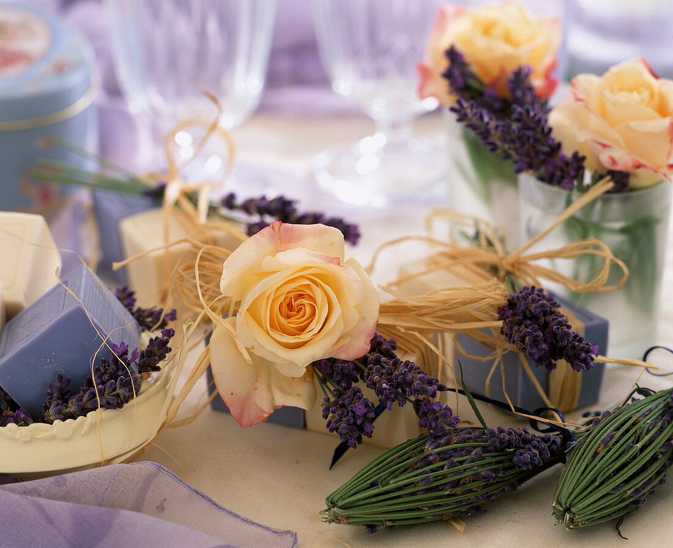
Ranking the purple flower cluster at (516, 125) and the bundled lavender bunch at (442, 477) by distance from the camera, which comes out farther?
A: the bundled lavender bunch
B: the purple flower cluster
B: the purple flower cluster
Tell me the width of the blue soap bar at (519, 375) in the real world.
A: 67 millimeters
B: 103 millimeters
A: 67 millimeters
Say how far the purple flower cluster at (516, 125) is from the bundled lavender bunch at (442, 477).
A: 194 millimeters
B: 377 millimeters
A: 194 millimeters
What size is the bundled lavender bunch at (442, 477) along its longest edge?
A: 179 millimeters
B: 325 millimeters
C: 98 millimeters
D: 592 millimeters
C: 98 millimeters
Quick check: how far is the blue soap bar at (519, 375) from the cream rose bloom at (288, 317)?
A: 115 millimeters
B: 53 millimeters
A: 115 millimeters
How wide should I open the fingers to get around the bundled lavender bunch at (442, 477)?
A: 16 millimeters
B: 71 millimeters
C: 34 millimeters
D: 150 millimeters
C: 34 millimeters
